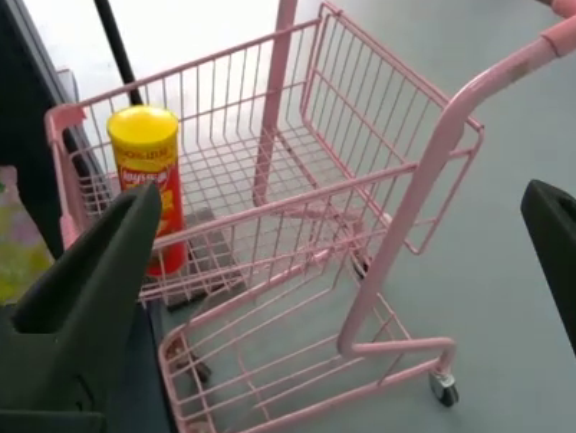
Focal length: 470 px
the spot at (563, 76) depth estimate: 202.9 cm.
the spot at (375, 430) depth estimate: 107.5 cm.
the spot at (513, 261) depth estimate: 137.0 cm.
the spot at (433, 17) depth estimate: 251.2 cm.
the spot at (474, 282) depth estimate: 132.7 cm.
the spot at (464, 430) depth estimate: 106.8 cm.
